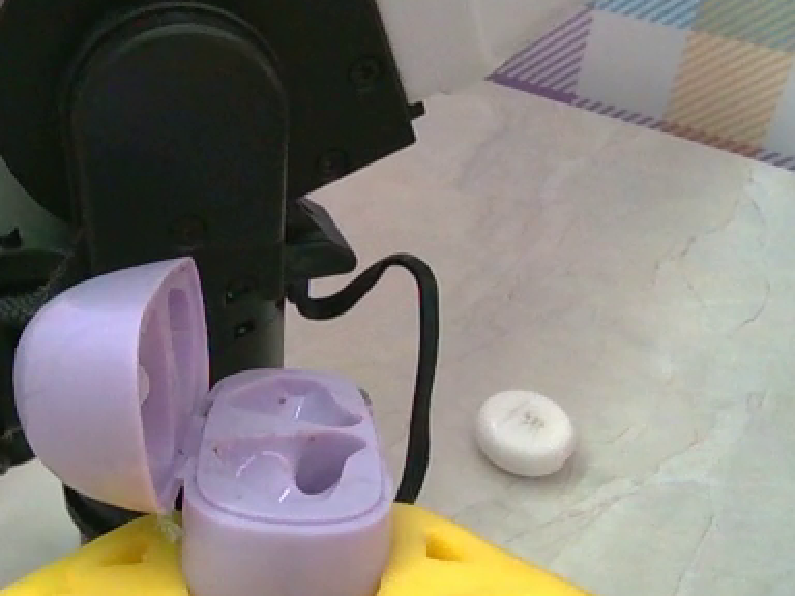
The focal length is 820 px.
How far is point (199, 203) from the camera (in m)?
0.12
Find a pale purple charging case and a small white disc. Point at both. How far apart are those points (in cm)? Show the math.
Pale purple charging case: at (286, 559), depth ≈ 6.9 cm
Small white disc: at (528, 431), depth ≈ 40.2 cm
Offset across the image ≈ 13.7 cm
Depth offset = 40.2 - 6.9 = 33.3 cm
Distance = sqrt(offset across the image^2 + depth offset^2) = sqrt(13.7^2 + 33.3^2) = 36.0 cm
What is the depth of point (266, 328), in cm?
17.0
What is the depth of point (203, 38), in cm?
11.0
